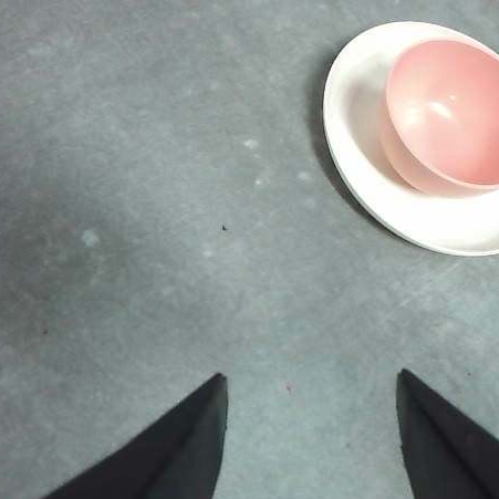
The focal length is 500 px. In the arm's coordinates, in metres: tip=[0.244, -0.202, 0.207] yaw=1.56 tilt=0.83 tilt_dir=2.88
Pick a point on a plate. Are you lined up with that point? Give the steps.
Plate: pixel (482, 221)
Where the gripper would land, going straight down: (234, 452)
Offset right in the picture ≈ 0.184 m
Offset up in the picture ≈ 0.172 m
Picture right, in the arm's axes = (cos(yaw), sin(yaw)) = (cos(1.56), sin(1.56)) = (0.011, 1.000)
Picture up, in the arm's axes = (-sin(yaw), cos(yaw)) = (-1.000, 0.011)
Move = offset right · picture right + offset up · picture up = 0.184 · (0.011, 1.000) + 0.172 · (-1.000, 0.011) = (-0.170, 0.186) m
Goal = tip + move = (0.244, -0.202) + (-0.170, 0.186) = (0.074, -0.016) m
Length of the move = √((-0.170)² + 0.186²) = 0.252 m
Lined up (within 0.02 m)? 0.252 ≥ 0.02, so no
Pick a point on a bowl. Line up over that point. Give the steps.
Bowl: pixel (460, 111)
Where the gripper would land, going straight down: (234, 452)
Offset right in the picture ≈ 0.164 m
Offset up in the picture ≈ 0.259 m
Picture right, in the arm's axes = (cos(yaw), sin(yaw)) = (cos(1.56), sin(1.56)) = (0.011, 1.000)
Picture up, in the arm's axes = (-sin(yaw), cos(yaw)) = (-1.000, 0.011)
Move = offset right · picture right + offset up · picture up = 0.164 · (0.011, 1.000) + 0.259 · (-1.000, 0.011) = (-0.257, 0.167) m
Goal = tip + move = (0.244, -0.202) + (-0.257, 0.167) = (-0.013, -0.035) m
Length of the move = √((-0.257)² + 0.167²) = 0.306 m
Lined up before moving (within 0.02 m)? 0.306 ≥ 0.02, so no
